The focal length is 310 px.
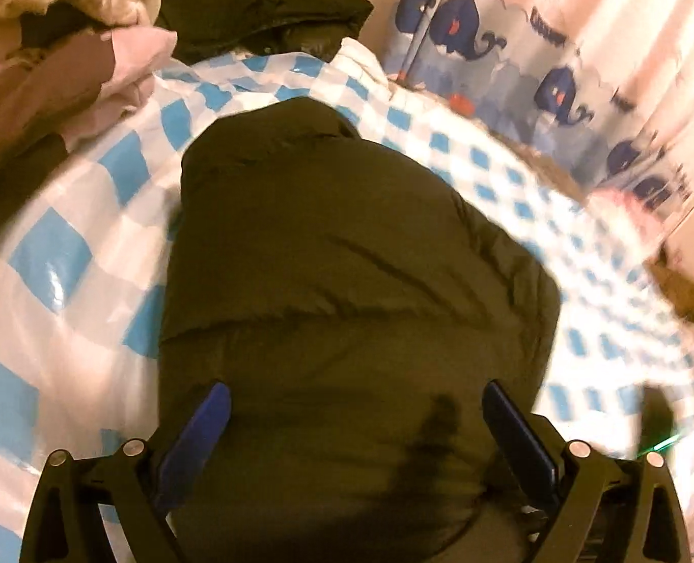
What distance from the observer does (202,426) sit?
8.4 centimetres

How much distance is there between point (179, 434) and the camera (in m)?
0.071

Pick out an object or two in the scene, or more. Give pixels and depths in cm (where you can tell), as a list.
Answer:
- whale-print curtain (509, 59): 72.8 cm
- dark olive puffer jacket (347, 278): 15.6 cm
- blue-and-white checked cover (66, 247)
- black garment (265, 8)

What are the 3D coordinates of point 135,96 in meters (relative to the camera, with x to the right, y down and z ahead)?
(-0.211, -0.187, 0.218)

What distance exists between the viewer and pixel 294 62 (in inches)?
20.80

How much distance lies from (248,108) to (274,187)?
0.345 meters

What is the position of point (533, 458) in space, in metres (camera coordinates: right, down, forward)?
(0.052, 0.049, 0.066)

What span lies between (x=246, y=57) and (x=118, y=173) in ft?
1.577

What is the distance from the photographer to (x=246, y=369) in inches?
5.13

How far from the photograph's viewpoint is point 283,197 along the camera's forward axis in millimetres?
182

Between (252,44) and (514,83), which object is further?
(514,83)

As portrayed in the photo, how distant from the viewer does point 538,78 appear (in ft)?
2.400

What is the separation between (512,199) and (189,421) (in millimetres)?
755

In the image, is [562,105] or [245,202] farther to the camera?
[562,105]

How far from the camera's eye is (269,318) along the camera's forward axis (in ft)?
0.470

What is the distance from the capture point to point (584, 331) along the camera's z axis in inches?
17.90

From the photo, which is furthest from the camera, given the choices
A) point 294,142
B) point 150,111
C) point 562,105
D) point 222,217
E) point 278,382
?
point 562,105

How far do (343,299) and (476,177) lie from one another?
2.041 feet
